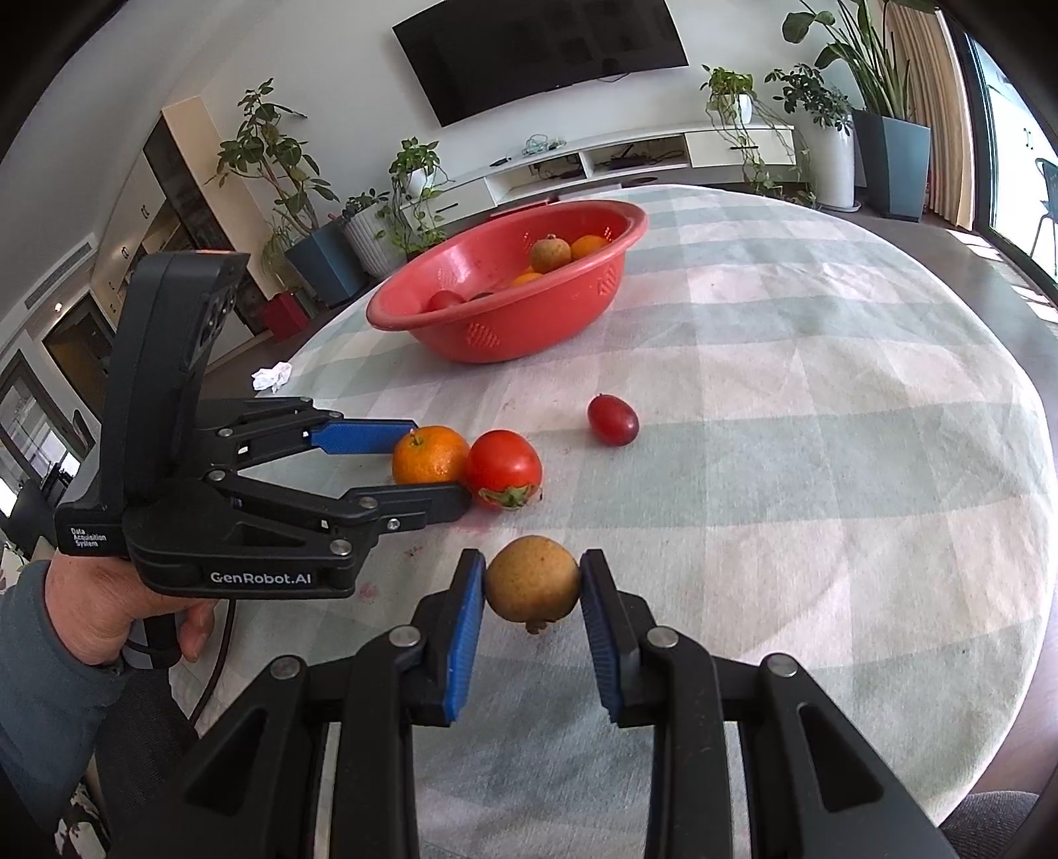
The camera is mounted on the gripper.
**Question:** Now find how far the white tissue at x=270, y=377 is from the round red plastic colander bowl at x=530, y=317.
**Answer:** It comes to 32.6 cm.

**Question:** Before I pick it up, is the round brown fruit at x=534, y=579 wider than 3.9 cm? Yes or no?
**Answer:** No

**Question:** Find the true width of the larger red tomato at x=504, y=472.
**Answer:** It measures about 3.1 cm.

